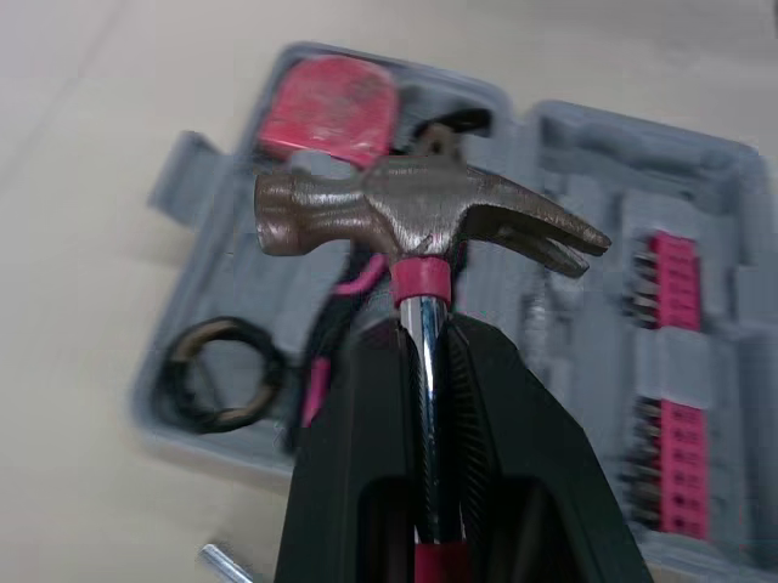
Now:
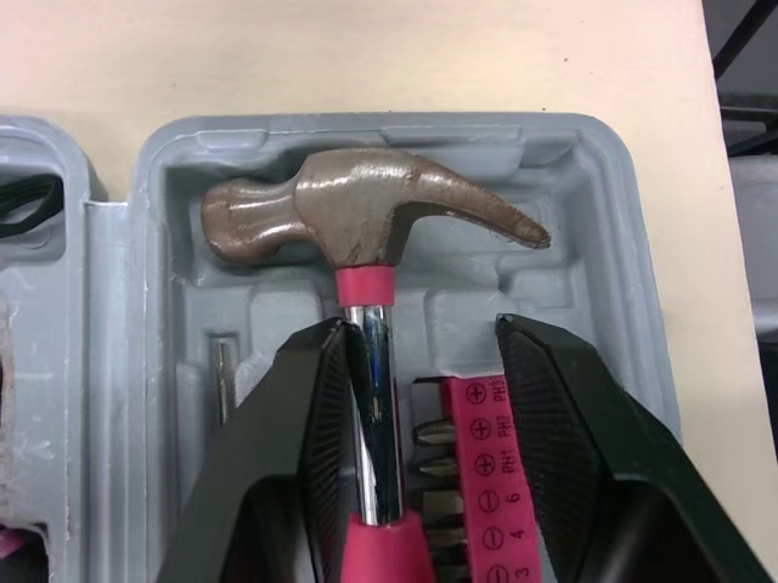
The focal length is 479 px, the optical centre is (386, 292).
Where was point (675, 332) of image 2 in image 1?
out of view
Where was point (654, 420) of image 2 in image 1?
on the gripper
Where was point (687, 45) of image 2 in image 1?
out of view
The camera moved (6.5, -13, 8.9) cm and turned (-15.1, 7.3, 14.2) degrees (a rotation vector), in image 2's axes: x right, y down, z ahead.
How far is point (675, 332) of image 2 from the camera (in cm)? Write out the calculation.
In image 1: out of view, so can't triangulate
Depth by eye ~ 13.9 cm
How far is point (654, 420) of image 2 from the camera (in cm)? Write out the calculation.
In image 1: it moves with the camera, so can't triangulate
Depth by eye ~ 6.5 cm
